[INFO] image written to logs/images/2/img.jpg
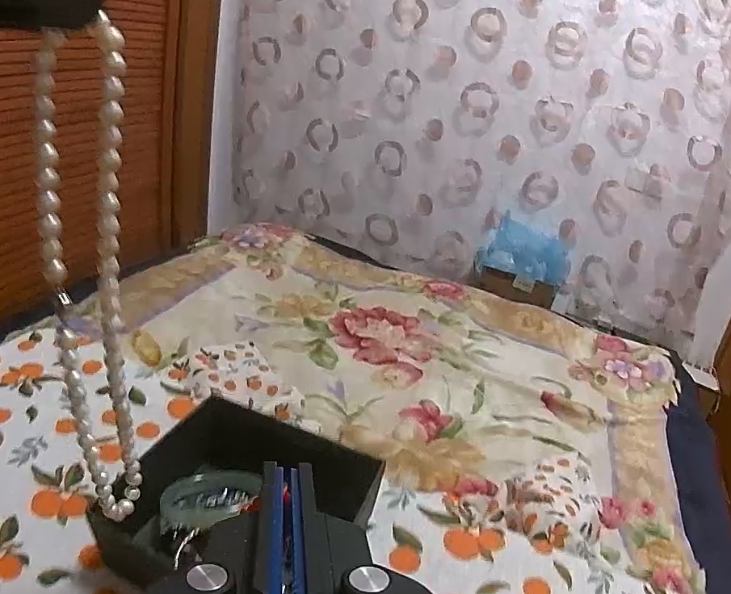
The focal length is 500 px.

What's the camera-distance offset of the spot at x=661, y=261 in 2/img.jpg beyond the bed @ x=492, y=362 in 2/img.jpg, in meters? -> ~0.65 m.
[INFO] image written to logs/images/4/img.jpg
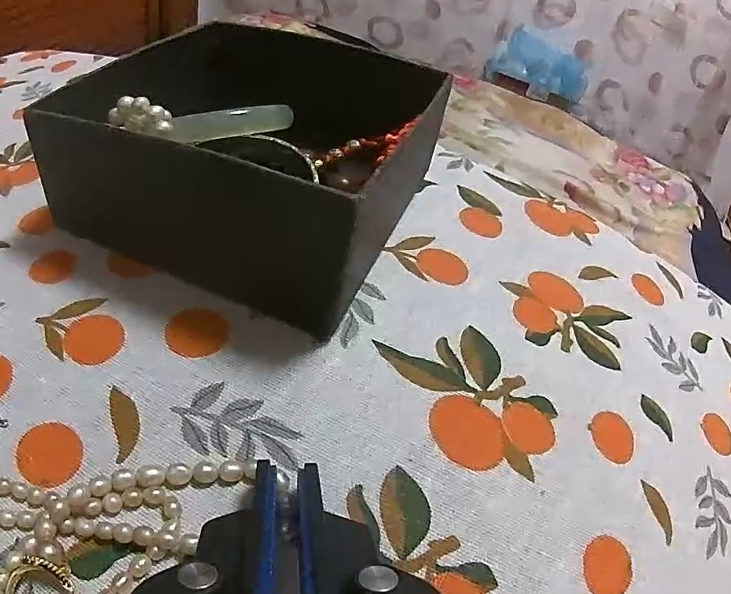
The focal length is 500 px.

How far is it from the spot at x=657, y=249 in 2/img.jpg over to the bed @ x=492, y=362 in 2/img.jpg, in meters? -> ~1.17 m.
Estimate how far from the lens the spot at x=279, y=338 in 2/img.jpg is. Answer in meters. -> ~1.06 m.
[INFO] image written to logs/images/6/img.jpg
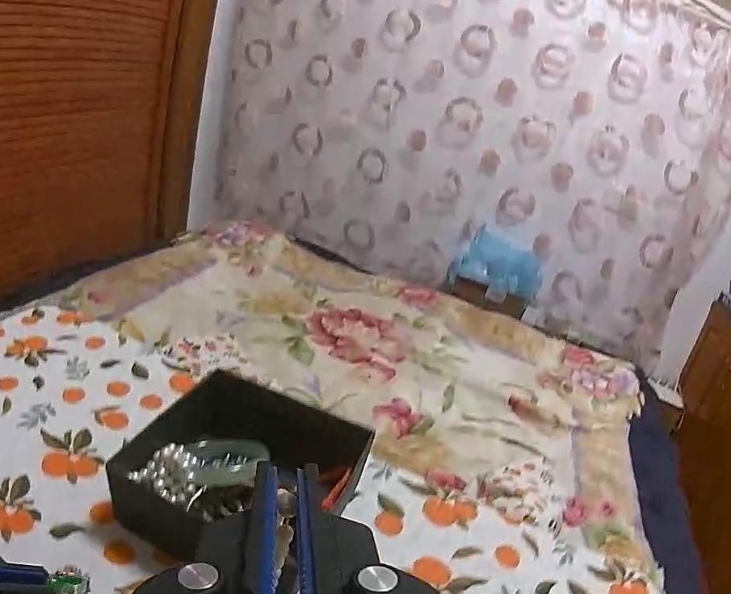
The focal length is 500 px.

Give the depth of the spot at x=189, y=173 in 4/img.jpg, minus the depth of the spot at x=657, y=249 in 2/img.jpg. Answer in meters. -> -1.64 m.
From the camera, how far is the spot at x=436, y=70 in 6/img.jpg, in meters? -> ~1.93 m.
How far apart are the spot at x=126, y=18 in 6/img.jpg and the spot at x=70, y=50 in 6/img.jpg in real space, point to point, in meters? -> ~0.20 m.
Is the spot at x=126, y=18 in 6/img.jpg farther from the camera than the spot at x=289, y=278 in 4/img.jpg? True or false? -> True.
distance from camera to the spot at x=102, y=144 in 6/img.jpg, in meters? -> ~1.09 m.
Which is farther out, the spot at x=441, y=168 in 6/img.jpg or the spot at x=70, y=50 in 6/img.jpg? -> The spot at x=441, y=168 in 6/img.jpg.
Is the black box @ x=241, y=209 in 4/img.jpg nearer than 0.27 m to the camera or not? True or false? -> True.
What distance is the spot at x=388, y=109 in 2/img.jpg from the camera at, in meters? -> ~2.01 m.
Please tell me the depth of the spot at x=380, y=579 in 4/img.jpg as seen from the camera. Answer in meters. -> ~0.08 m.
